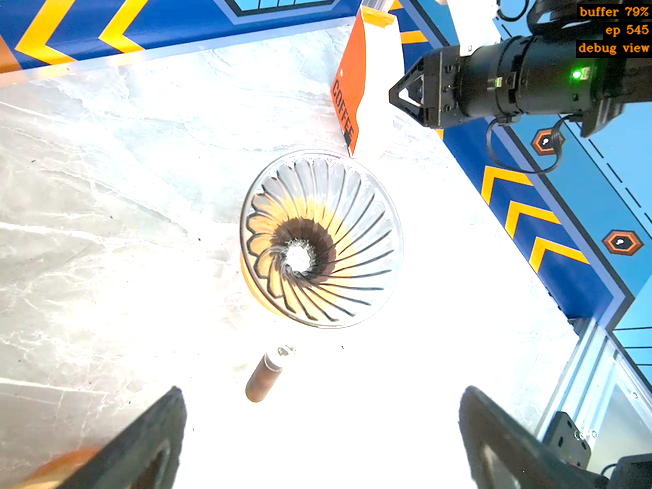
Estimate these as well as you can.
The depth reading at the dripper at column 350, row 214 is 218mm.
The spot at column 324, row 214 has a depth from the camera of 224mm.
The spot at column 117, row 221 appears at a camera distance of 302mm.
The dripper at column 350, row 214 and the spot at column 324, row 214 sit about 21mm from each other.
